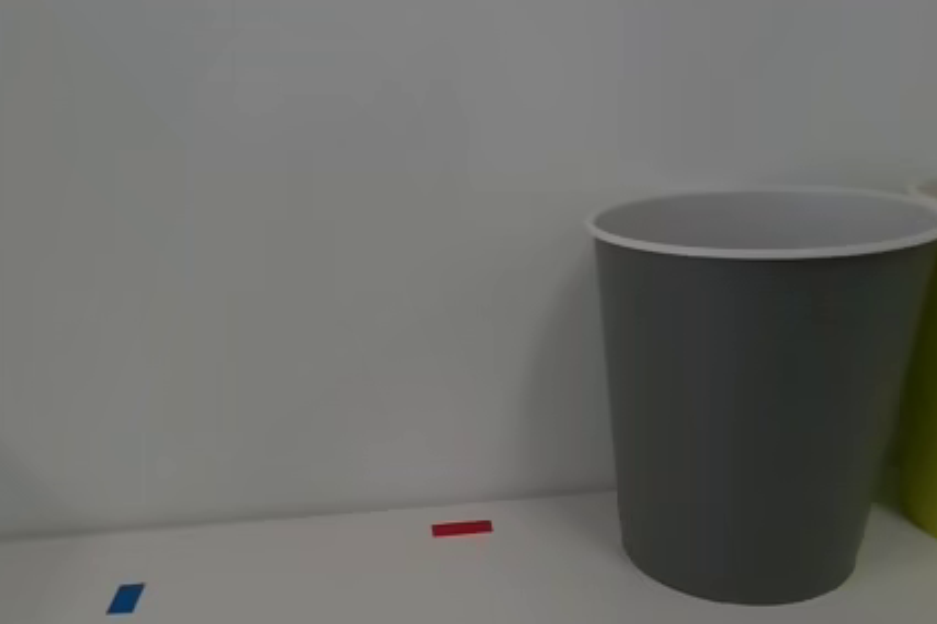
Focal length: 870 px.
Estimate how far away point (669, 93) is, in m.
0.585
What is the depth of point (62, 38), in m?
0.554
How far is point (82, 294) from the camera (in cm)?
62.4
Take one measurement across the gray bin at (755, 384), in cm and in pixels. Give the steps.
Actual size ~ 28.3 cm
Opposite edges: (771, 192), (771, 603)
Size in the image = 603 - 192 = 411 px
